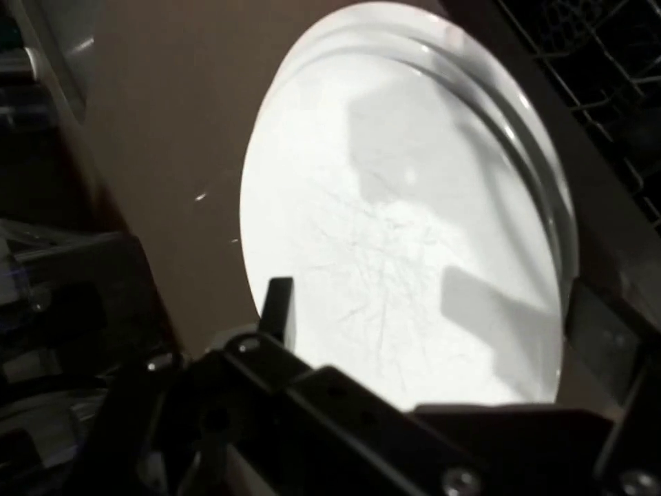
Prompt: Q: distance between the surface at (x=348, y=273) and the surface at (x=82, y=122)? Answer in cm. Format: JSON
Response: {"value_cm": 52.8}

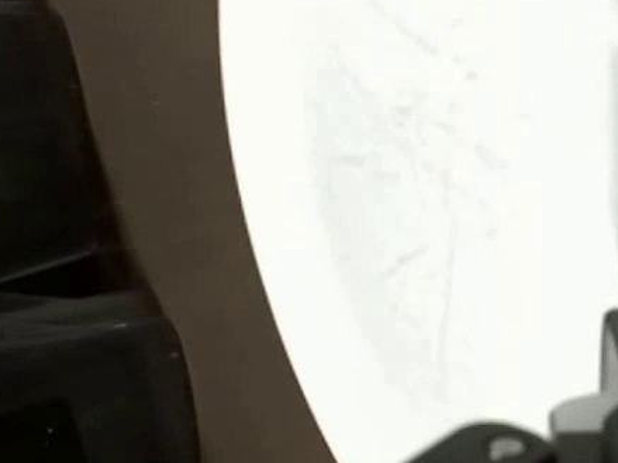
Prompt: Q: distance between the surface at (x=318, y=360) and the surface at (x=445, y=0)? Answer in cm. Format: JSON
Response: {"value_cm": 10.0}

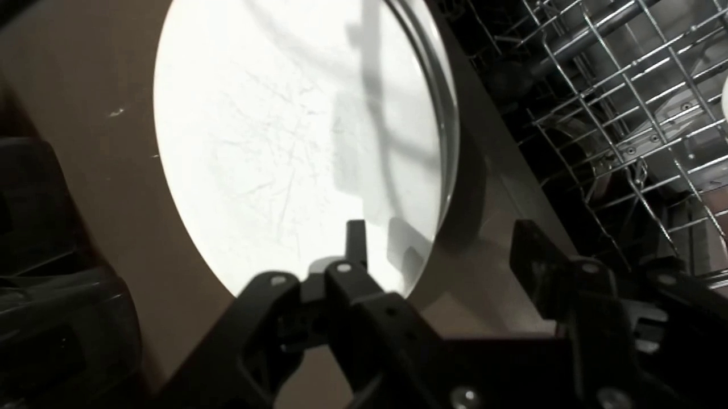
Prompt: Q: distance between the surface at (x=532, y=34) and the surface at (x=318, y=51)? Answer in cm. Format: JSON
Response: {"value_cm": 33.9}

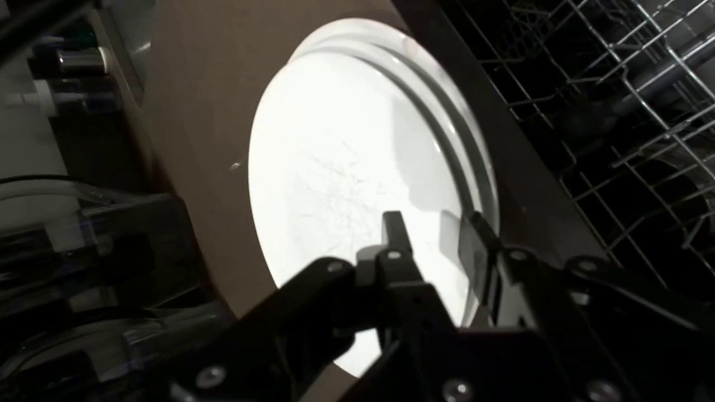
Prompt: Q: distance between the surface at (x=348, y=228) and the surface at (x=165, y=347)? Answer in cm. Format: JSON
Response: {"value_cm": 38.8}

